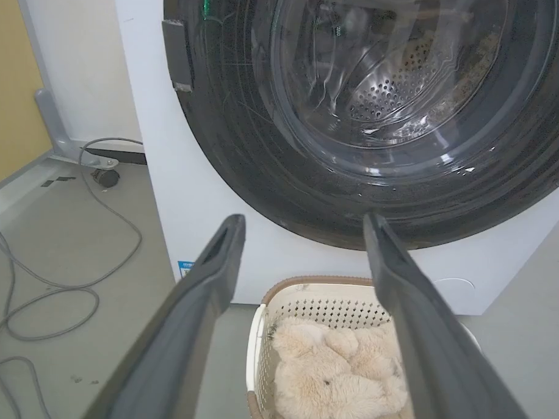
[request] How far are pixel [27, 383] and pixel [291, 216] from each other?
Options: 26.2 cm | 51.9 cm
[reply] 51.9 cm
[request] How far are pixel [282, 174] and pixel [364, 63] from each other?
Options: 33.3 cm | 17.4 cm
[reply] 17.4 cm
[request] How far are pixel [195, 308] and pixel [274, 28] from each other?
Options: 32.1 cm | 15.9 cm
[reply] 32.1 cm
[request] Can you tell me which is farther away, pixel [195, 308] or pixel [274, 28]?
Options: pixel [195, 308] | pixel [274, 28]
[reply] pixel [274, 28]
[request] From the viewpoint of this shot, is pixel [282, 174] under 20 cm away?
Options: No | Yes
[reply] No
[request] Can you tell if pixel [27, 383] is closer to the camera than pixel [291, 216]?
Options: Yes | No
[reply] No
[request] Say which is more distant from the camera: pixel [499, 252] or pixel [364, 63].
Options: pixel [364, 63] | pixel [499, 252]
[reply] pixel [499, 252]
